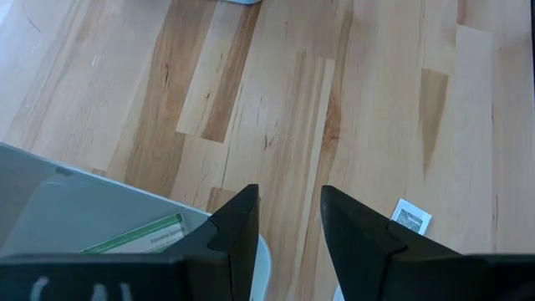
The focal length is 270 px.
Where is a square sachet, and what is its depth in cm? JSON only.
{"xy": [410, 219], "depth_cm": 24.4}
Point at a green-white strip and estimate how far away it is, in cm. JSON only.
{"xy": [133, 237], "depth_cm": 21.2}
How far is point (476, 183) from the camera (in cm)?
26.2
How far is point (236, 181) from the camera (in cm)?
23.6
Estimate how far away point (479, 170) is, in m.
0.265
